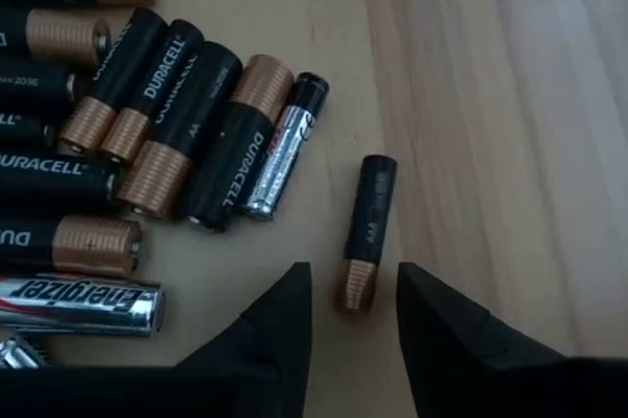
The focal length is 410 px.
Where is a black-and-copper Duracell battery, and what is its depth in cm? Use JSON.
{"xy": [132, 124], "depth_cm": 10.4}
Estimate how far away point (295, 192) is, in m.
0.12
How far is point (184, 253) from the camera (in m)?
0.11
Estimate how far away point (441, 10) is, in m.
0.14
